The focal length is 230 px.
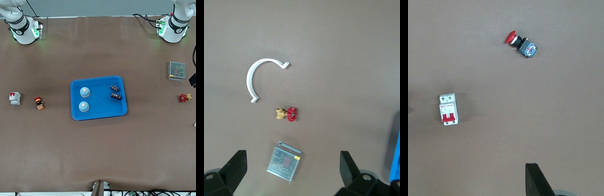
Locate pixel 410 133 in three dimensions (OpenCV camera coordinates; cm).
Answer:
(-26.6, 10.0, 62.2)

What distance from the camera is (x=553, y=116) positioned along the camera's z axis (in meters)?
0.670

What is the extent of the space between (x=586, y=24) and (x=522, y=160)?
409 mm

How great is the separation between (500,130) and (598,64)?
1.048 feet

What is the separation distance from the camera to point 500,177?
2.241 ft

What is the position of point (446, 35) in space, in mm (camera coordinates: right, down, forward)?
(-155, -163, 587)

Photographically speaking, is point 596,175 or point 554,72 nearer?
point 554,72

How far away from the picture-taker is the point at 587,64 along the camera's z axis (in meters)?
0.654

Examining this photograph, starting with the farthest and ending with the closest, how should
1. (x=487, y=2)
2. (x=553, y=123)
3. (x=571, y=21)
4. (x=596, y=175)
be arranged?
1. (x=596, y=175)
2. (x=553, y=123)
3. (x=571, y=21)
4. (x=487, y=2)

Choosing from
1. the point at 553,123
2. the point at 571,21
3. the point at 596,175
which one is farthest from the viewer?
the point at 596,175

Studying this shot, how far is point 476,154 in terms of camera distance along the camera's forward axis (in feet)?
2.166

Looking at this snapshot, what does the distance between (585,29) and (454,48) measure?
1.145ft

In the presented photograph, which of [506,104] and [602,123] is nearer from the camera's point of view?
[506,104]

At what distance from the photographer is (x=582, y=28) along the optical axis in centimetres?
63.4

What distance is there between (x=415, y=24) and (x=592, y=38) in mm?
471

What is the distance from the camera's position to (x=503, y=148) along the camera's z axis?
2.189 ft

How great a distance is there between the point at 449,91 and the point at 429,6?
0.230 meters

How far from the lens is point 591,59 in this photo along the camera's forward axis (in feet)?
2.144

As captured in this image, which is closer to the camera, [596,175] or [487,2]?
[487,2]

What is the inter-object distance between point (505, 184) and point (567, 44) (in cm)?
42.8

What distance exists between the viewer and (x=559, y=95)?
660mm

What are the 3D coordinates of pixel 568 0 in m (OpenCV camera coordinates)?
(0.162, -0.253, 0.615)

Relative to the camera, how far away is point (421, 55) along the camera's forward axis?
587 mm
